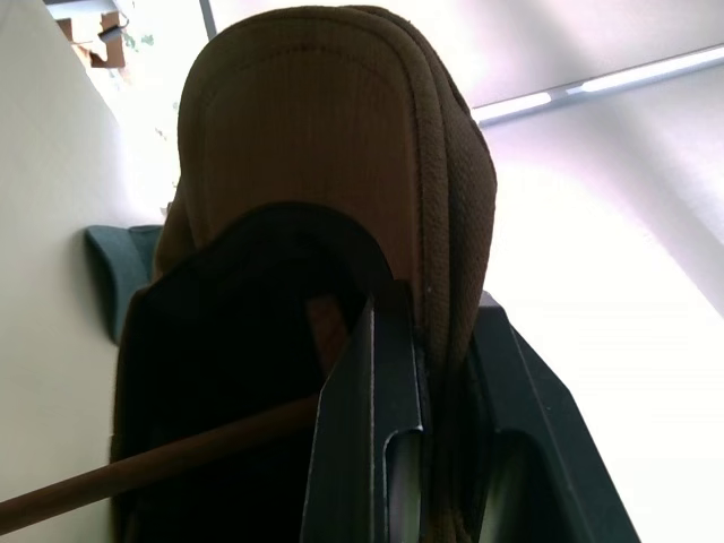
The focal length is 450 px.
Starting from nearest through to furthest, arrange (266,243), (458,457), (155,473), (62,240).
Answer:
1. (458,457)
2. (155,473)
3. (266,243)
4. (62,240)

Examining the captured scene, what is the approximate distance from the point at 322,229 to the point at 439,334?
2.35 inches

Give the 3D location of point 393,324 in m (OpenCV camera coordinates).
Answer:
(0.006, 0.009, 0.075)

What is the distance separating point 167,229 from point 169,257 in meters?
0.011

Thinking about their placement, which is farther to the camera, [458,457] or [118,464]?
[118,464]

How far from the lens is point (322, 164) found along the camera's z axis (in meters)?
0.122

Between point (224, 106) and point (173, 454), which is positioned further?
point (224, 106)

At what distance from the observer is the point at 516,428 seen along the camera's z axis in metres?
0.061

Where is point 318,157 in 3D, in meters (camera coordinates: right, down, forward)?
(-0.010, -0.031, 0.122)

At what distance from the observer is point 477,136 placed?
0.081 meters

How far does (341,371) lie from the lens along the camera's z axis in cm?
6.9

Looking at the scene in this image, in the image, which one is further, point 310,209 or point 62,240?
point 62,240

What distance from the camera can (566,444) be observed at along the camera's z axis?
60 mm

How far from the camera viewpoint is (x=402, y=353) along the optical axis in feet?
0.228

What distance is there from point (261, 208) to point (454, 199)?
7.1cm

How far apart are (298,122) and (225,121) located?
31mm

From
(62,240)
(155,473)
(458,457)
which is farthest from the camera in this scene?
(62,240)

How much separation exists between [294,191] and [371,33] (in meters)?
0.051

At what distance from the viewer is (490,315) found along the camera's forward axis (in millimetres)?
74

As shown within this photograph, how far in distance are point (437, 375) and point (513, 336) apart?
0.52 inches

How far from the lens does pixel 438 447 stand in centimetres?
7.0

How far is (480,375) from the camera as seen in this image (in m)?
0.065

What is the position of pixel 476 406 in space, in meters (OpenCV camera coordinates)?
(0.017, 0.019, 0.064)
